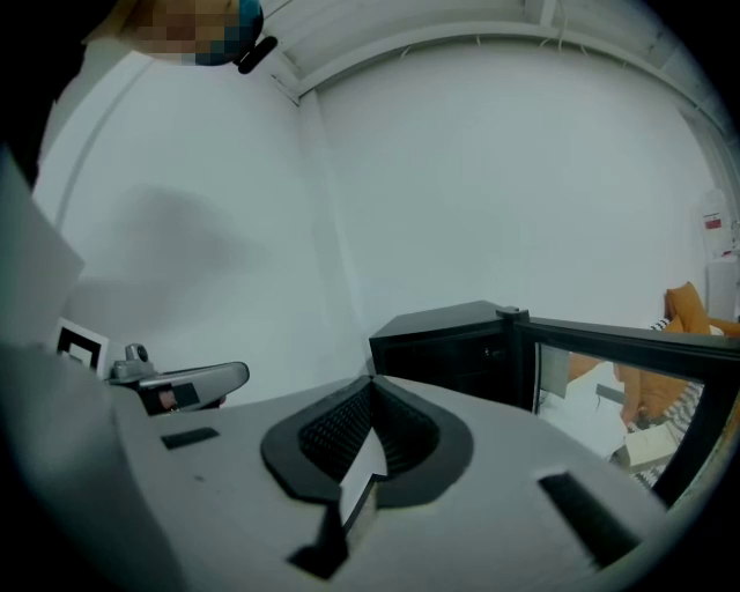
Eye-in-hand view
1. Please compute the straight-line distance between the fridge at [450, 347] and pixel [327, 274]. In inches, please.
25.5
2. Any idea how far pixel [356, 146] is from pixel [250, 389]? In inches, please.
49.1
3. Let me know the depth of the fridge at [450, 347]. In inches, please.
16.5
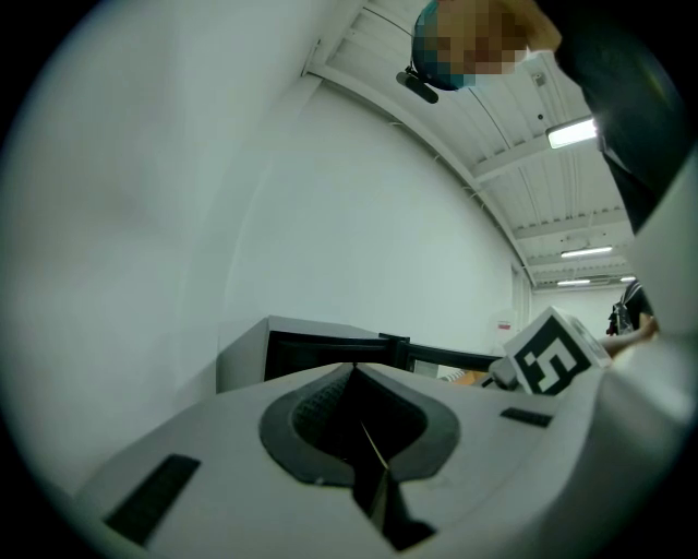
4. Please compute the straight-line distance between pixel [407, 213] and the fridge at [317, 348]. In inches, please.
43.2
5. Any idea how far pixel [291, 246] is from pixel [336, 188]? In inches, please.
17.2
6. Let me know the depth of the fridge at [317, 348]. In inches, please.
15.2
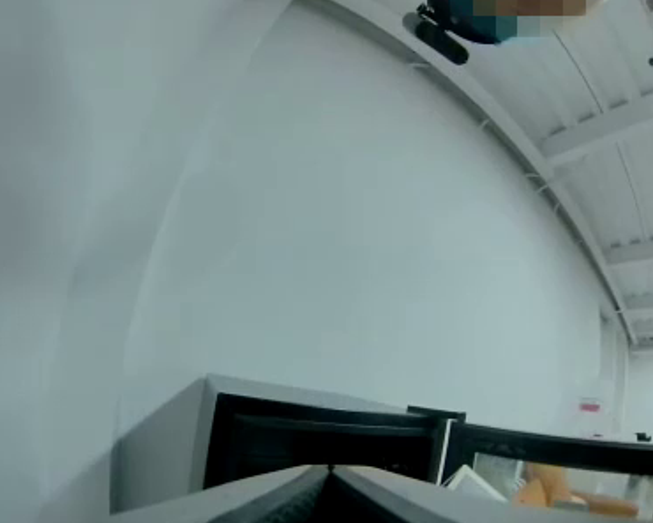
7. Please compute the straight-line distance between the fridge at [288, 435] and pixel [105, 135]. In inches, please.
30.1
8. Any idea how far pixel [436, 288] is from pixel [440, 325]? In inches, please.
5.6
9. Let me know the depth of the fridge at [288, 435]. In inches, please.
10.7
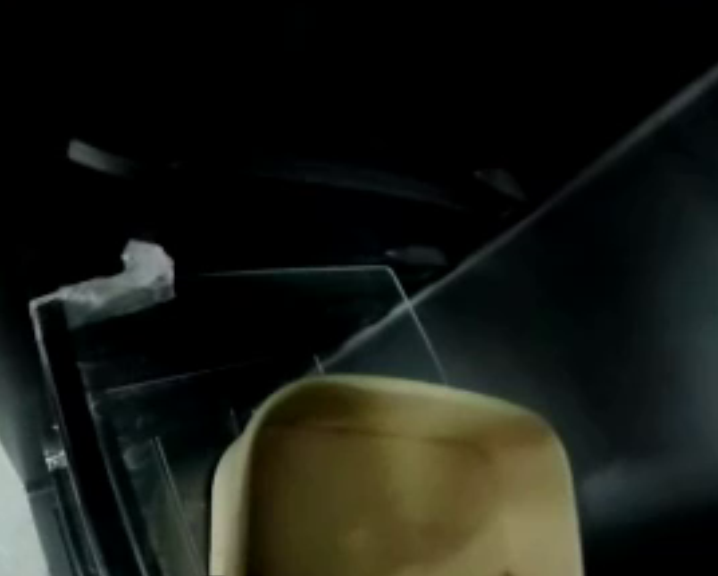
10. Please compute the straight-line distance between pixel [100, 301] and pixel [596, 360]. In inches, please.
11.1
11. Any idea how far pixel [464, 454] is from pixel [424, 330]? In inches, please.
6.7
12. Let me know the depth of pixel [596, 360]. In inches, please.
10.0
